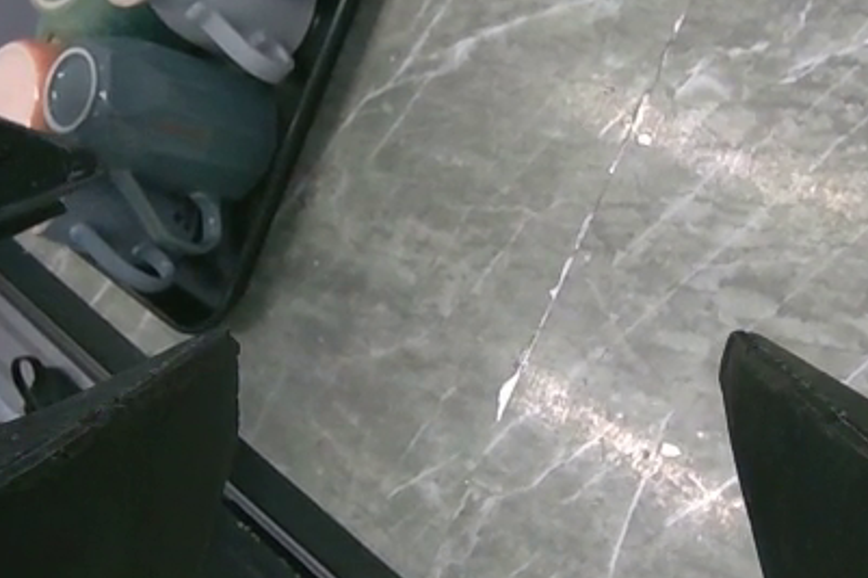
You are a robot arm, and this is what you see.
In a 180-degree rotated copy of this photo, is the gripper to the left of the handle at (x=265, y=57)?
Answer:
yes
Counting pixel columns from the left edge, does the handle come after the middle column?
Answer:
no
